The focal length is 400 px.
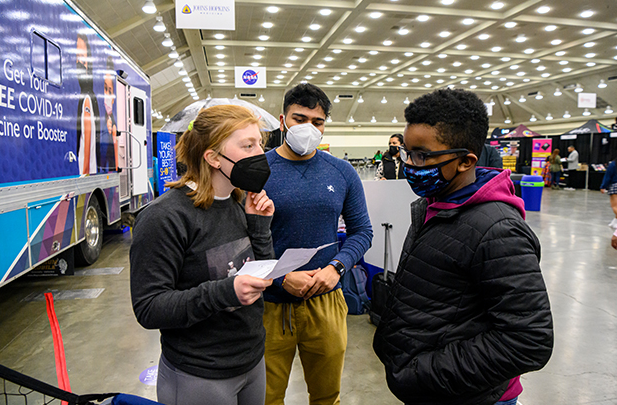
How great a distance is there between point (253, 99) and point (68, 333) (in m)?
26.0

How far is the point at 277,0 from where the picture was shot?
1173 cm

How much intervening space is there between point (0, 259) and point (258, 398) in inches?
104

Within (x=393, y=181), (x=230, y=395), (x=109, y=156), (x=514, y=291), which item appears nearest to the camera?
(x=514, y=291)

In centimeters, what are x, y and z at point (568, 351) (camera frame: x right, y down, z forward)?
(216, 124, 337)

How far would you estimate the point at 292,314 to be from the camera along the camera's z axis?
1784 mm

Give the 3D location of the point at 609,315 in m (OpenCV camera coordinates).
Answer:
(3.07, 1.15, 4.13)

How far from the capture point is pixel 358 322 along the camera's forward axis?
3913 millimetres

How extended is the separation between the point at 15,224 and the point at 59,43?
1.88 meters

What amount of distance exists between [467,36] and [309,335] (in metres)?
16.1

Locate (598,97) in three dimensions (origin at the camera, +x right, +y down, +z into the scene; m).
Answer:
(16.84, -6.09, 23.47)

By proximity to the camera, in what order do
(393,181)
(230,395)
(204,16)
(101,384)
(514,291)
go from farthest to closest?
(204,16), (393,181), (101,384), (230,395), (514,291)

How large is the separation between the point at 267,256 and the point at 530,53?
20.7 m

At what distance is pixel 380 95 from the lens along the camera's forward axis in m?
29.1

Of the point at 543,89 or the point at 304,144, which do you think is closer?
the point at 304,144

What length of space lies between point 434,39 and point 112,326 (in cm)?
1588

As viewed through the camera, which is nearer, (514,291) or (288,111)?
(514,291)

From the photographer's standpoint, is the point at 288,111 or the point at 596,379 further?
the point at 596,379

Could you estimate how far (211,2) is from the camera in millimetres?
6919

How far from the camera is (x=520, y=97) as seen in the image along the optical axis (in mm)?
28429

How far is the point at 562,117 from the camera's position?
28187mm

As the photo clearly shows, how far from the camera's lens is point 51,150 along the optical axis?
3763 millimetres

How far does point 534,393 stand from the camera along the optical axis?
2.75 metres
